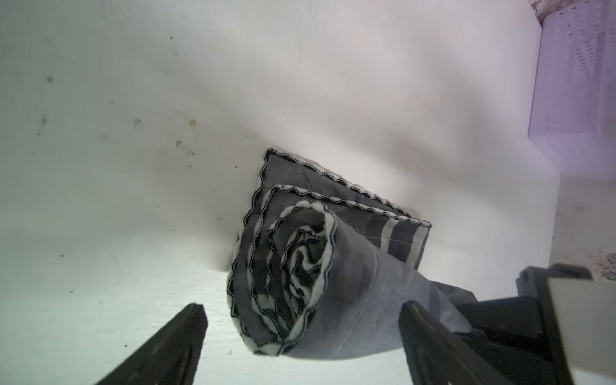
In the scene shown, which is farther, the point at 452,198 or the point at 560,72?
the point at 560,72

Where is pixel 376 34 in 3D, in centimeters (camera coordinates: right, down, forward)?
(6.8, -13.9, 20.5)

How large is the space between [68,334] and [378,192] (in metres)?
0.23

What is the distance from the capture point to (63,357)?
0.360 feet

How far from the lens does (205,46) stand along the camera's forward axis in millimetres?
135

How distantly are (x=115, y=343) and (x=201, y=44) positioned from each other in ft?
0.56

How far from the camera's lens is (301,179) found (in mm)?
172

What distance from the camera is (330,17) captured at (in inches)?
7.04

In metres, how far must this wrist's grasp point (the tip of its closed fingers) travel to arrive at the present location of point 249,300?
0.07

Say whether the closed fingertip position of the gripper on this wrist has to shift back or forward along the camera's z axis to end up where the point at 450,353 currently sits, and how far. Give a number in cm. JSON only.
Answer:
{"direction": "back", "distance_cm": 2.9}

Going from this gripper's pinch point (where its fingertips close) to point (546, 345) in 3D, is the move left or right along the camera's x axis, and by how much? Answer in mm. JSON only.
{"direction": "right", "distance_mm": 144}

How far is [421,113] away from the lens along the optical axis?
0.24 metres

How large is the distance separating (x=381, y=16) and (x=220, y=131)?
0.19 meters

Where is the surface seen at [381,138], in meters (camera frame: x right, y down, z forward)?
(0.076, -0.048, 0.214)

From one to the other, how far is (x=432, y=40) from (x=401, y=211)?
190 mm

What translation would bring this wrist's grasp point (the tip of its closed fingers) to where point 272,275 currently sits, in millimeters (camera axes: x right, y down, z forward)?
(-23, 6, 56)

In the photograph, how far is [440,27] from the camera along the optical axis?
10.10 inches

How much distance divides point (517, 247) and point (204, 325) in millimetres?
553

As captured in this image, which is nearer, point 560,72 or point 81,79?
point 81,79

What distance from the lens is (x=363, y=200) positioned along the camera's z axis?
0.20 metres

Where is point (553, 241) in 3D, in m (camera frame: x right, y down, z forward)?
(0.629, 0.123, 0.545)

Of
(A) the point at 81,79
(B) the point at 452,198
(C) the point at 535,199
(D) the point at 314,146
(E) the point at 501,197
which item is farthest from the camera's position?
(C) the point at 535,199

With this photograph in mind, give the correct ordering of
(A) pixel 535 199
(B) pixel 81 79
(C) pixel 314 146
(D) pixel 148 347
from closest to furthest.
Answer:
(D) pixel 148 347 < (B) pixel 81 79 < (C) pixel 314 146 < (A) pixel 535 199

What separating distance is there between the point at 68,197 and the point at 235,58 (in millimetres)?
118

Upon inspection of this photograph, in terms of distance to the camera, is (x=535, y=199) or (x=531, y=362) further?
(x=535, y=199)

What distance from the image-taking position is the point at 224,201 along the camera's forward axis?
0.14m

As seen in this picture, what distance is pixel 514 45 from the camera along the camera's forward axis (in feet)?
1.20
